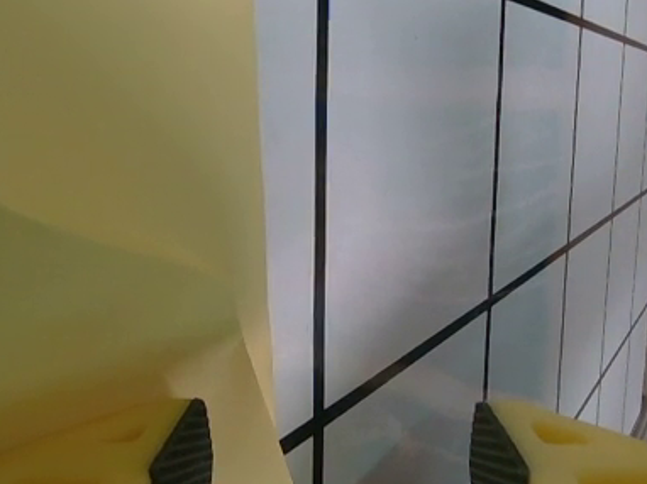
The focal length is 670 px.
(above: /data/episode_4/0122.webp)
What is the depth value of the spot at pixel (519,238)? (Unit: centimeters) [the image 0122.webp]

24.2 centimeters

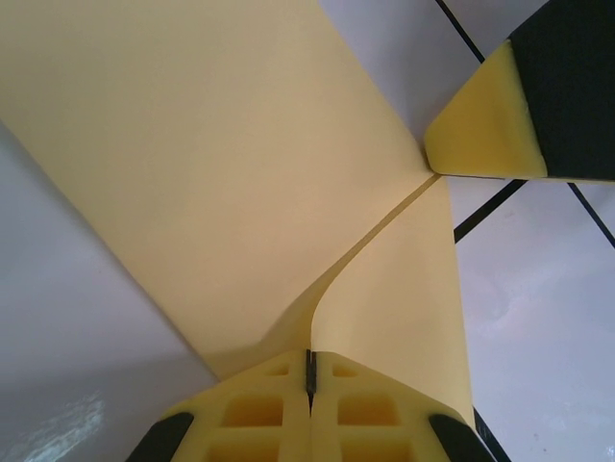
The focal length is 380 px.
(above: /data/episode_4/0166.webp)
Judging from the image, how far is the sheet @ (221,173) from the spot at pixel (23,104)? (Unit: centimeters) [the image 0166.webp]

5.0 centimeters

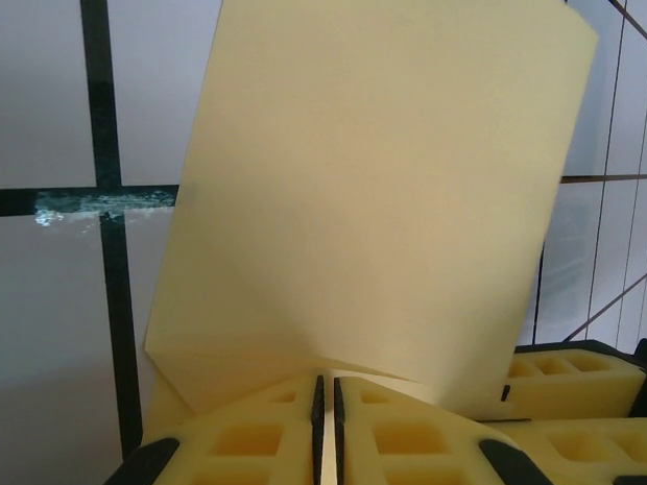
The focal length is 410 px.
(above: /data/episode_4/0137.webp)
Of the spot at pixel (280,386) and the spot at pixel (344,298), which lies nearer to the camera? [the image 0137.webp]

the spot at pixel (280,386)

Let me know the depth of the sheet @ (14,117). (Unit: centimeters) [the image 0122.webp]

7.3 centimeters

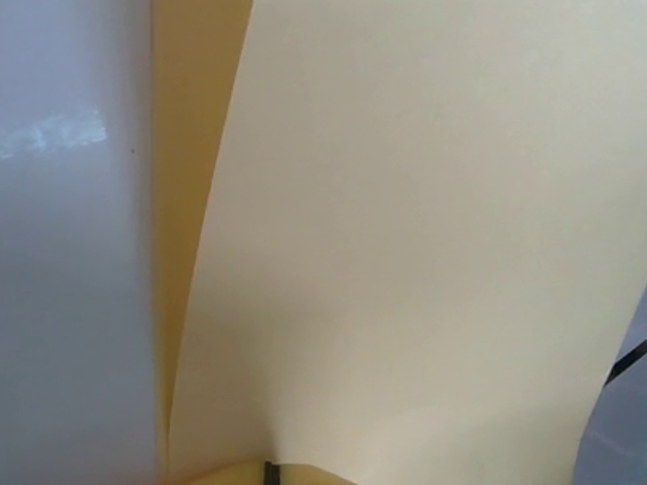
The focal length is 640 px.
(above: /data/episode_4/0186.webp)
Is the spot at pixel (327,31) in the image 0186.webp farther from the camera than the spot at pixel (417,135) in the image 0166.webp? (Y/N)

N

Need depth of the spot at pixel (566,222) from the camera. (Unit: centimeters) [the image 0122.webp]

29.9 centimeters

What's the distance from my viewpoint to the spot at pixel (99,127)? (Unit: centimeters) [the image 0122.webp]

8.2 centimeters

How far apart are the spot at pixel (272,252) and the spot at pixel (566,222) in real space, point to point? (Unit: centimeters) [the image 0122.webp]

21.3 centimeters

